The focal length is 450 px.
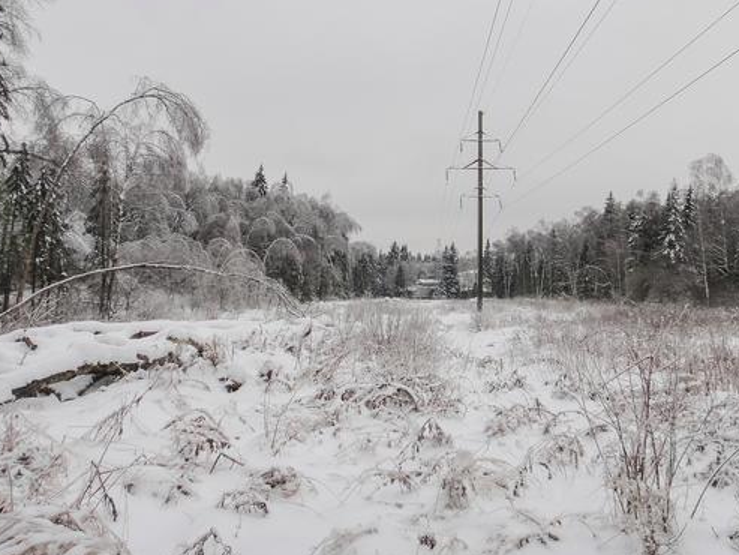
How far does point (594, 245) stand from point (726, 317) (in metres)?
43.6

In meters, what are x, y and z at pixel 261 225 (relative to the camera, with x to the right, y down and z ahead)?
(-7.17, -3.44, 30.21)

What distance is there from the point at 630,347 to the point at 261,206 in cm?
3310

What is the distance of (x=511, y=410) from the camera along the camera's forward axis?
11.2 ft

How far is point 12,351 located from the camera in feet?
12.1

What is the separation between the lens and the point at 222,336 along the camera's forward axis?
4872 millimetres

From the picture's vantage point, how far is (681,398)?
2524mm

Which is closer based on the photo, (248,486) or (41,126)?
(248,486)

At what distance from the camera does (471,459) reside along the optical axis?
6.95 feet

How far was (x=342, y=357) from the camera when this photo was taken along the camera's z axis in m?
4.53

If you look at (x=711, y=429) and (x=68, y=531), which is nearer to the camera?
(x=68, y=531)

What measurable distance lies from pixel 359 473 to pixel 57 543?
148 centimetres

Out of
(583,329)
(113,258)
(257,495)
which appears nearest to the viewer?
(257,495)

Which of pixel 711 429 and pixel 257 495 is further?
pixel 711 429

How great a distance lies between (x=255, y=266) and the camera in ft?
49.7

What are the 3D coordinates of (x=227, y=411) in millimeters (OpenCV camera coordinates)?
(-1031, 977, 3274)

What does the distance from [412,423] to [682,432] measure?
5.73 ft

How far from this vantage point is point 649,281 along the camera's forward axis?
3109 cm

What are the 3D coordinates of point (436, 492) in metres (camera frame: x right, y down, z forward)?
(0.34, 1.06, 2.18)

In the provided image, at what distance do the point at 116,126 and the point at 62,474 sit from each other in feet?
29.9

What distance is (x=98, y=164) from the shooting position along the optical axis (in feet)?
34.2

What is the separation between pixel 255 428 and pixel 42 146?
11.1 meters

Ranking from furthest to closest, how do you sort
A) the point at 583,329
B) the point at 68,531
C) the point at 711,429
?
the point at 583,329 > the point at 711,429 > the point at 68,531
